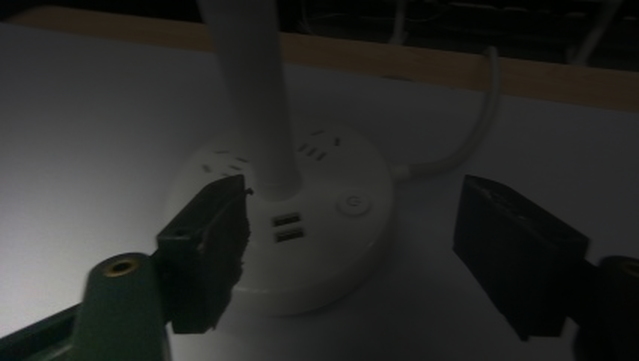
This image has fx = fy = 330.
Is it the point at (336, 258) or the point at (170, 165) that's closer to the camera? The point at (336, 258).
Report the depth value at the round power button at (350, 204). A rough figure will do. 16 centimetres.
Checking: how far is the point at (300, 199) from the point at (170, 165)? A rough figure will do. 11 centimetres.
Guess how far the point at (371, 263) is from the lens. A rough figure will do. 15 centimetres.
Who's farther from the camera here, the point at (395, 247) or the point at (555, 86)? The point at (555, 86).
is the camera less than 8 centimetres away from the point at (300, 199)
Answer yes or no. No.
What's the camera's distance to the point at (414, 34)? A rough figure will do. 172 centimetres.
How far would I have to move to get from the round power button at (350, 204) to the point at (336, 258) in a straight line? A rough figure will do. 3 centimetres.
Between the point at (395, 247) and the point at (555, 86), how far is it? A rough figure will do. 24 centimetres.
